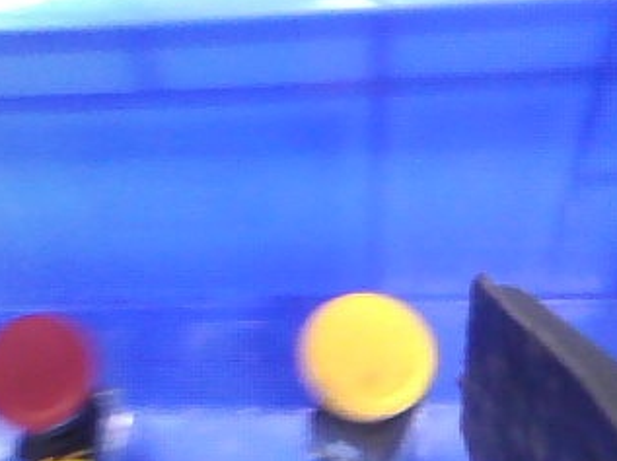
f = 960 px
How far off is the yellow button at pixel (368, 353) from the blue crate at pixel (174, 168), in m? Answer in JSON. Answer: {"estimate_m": 0.086}
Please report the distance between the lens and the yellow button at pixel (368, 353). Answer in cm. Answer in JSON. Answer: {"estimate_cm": 28.8}
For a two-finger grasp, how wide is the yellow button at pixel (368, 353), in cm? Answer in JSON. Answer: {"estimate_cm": 4.1}
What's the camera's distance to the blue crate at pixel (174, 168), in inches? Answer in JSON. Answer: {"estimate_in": 12.7}
